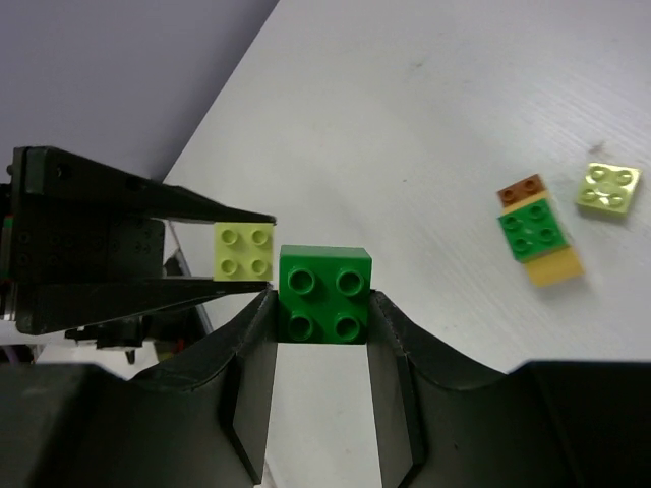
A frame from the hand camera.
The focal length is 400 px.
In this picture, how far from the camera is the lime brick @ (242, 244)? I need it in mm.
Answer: ~215mm
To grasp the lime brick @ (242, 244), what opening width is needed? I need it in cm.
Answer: ~3.0cm
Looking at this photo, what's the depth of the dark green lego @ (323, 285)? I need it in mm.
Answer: ~135mm
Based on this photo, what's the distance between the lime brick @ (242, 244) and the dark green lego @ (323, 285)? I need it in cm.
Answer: ~9.1cm
